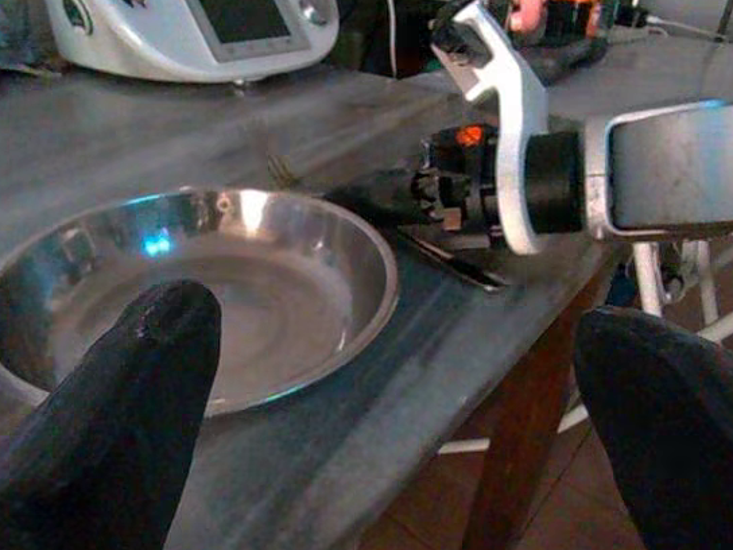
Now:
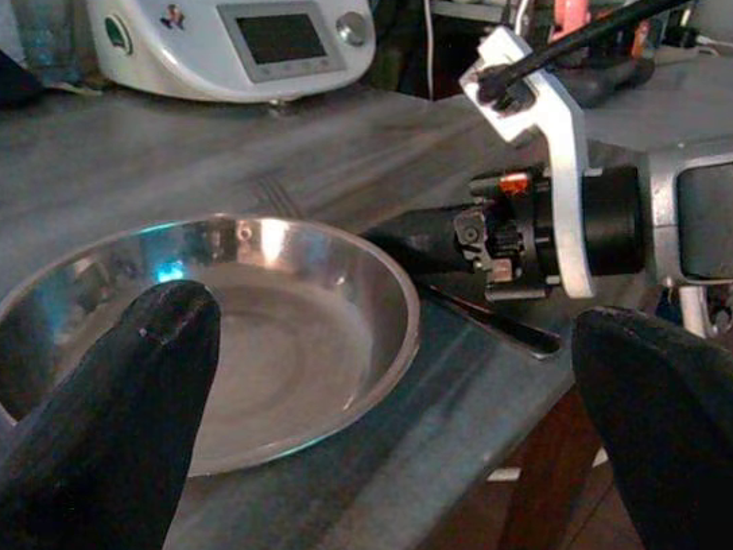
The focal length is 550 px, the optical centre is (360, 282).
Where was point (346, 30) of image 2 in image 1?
[310, 9]
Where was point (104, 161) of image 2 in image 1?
[71, 141]
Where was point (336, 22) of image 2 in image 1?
[299, 1]
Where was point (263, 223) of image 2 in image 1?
[242, 195]
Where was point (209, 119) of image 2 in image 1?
[175, 99]
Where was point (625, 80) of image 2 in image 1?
[581, 58]
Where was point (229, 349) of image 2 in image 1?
hidden
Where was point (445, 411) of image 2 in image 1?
[423, 361]
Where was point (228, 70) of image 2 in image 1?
[192, 50]
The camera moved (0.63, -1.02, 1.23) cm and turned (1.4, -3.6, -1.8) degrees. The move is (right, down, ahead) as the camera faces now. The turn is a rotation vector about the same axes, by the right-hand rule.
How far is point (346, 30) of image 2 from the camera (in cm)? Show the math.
In image 1: (310, 9)
Lens distortion: small
Without the rotation = (310, 9) rotated by (-1.4, 3.6, 1.8) degrees = (353, 26)
Parallax in x = 353 − 346 = 7 px, too small to triangulate
Depth ≈ 58.0 cm
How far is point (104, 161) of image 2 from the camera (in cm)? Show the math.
In image 1: (71, 141)
Lens distortion: small
Without the rotation = (71, 141) rotated by (-1.4, 3.6, 1.8) degrees = (119, 151)
Parallax in x = 119 − 104 = 15 px
Pixels from centre = 119 − 360 = -241 px
Depth = (focal length × move right − pixels from centre × move ahead) / parallax = (550 × 0.63 − (-241) × 1.23) / 15 = (346.5 − (-296.43)) / 15 = 642.93 / 15 = 42.9 cm
